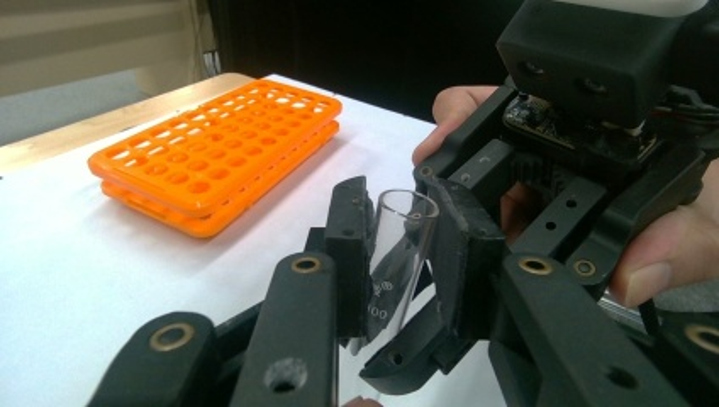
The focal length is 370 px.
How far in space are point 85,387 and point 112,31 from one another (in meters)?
1.634

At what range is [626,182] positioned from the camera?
0.114 m

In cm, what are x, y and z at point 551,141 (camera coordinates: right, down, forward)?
(6.4, -2.1, 12.2)

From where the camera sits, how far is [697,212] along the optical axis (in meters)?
0.119

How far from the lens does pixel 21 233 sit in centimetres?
29.5

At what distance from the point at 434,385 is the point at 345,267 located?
187mm

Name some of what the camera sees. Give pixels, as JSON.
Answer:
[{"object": "clear glass tube", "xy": [397, 255]}]

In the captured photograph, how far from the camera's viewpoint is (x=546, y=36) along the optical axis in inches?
3.83

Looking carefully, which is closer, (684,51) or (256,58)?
(684,51)

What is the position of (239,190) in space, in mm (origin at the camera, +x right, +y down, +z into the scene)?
(-104, -11, 321)

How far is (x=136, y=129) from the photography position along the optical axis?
0.440 meters

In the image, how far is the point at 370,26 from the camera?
3.726 ft

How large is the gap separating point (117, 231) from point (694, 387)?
0.358 m

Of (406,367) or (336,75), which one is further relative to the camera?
(336,75)

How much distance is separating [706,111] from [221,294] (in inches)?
10.84

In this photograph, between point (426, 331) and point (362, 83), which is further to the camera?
point (362, 83)

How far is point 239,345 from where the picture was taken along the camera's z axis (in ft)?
0.231

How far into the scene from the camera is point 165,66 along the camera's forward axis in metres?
1.691
